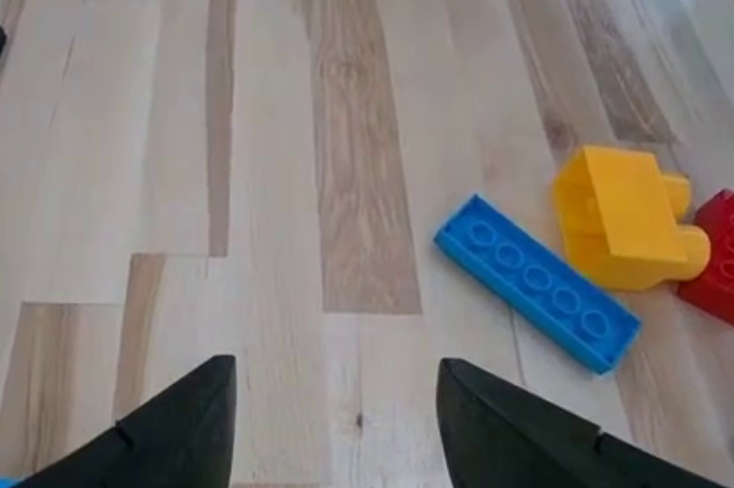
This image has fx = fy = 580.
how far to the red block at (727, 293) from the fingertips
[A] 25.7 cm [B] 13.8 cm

[A] 25.7 cm

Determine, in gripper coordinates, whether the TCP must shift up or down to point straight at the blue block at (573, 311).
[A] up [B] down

[B] down

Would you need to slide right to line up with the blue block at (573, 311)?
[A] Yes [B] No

[A] Yes

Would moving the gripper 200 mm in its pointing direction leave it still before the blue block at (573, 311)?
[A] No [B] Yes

[A] No

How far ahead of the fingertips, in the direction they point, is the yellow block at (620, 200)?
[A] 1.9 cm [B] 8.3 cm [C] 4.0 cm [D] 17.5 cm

[D] 17.5 cm

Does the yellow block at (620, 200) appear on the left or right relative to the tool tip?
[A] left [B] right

[B] right

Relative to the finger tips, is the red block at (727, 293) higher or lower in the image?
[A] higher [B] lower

[A] higher

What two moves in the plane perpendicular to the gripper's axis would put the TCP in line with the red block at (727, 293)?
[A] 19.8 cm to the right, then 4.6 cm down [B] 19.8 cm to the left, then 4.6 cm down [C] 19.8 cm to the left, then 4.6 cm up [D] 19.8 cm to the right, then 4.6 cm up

[A] 19.8 cm to the right, then 4.6 cm down

